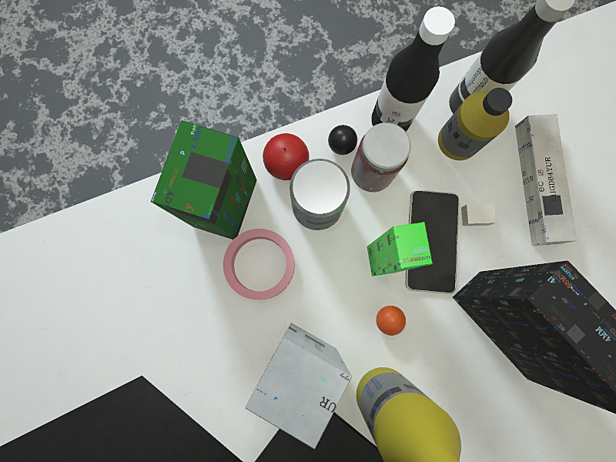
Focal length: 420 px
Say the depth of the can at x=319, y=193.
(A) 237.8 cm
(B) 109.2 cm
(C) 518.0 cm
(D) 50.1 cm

(D) 50.1 cm

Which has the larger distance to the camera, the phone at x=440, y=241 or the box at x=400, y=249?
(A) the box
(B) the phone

(B) the phone

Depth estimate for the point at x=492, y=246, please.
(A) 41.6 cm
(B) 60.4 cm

(B) 60.4 cm

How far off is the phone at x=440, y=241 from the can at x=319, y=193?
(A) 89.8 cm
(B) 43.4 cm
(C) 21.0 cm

(C) 21.0 cm

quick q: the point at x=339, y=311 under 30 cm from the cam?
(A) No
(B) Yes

(A) No

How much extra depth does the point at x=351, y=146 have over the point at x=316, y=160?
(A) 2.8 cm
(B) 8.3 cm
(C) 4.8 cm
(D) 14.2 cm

(B) 8.3 cm

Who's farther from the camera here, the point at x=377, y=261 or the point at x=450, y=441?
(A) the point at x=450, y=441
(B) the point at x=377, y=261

(B) the point at x=377, y=261

